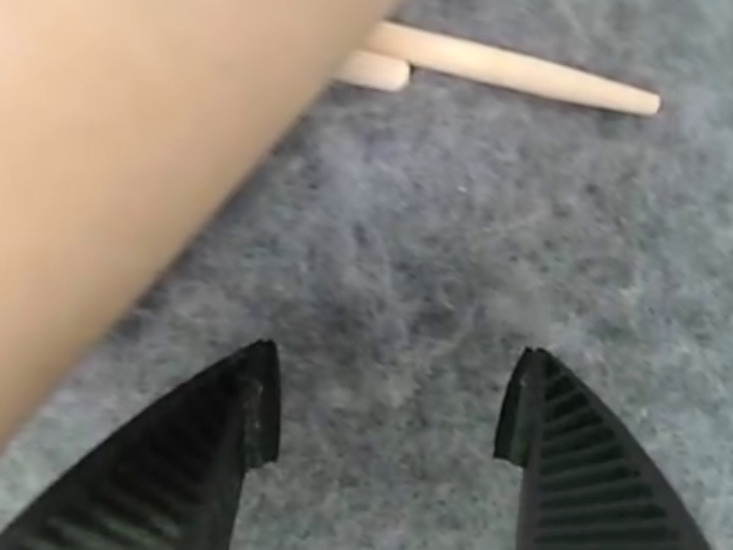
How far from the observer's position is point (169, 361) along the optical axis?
133 millimetres

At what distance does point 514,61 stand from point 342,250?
4.5cm

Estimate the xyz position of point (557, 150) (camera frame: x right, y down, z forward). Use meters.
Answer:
(0.033, -0.022, 0.138)

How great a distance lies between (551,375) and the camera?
0.131m

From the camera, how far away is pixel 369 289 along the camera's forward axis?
0.135 metres

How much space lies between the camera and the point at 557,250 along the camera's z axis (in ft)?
0.464

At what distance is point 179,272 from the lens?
131 millimetres

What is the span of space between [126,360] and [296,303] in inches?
1.20

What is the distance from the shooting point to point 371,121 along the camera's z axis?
5.16 inches

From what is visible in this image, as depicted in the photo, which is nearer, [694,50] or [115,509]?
[115,509]

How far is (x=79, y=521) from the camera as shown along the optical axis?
0.278 ft

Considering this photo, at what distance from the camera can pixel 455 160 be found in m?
0.135

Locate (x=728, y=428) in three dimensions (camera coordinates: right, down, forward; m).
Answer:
(0.069, 0.029, 0.155)

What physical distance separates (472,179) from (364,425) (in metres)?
0.047

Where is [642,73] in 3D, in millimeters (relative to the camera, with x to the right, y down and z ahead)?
(49, -36, 141)

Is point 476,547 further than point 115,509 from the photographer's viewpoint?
Yes

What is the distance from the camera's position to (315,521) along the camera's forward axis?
5.58 inches

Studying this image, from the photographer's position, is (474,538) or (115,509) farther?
(474,538)

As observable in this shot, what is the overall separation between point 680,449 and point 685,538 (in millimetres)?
60

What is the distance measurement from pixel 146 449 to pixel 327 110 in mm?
64

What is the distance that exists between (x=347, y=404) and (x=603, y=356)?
0.048 m
